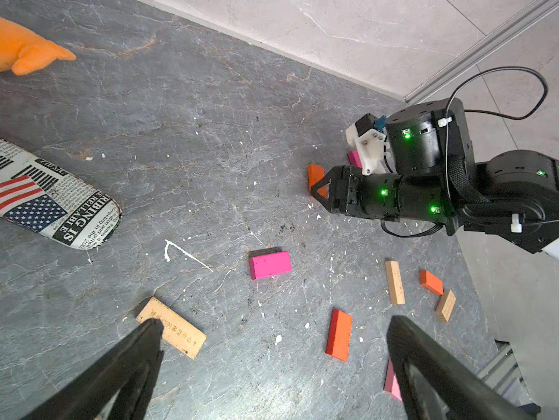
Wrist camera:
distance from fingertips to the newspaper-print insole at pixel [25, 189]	268 millimetres.
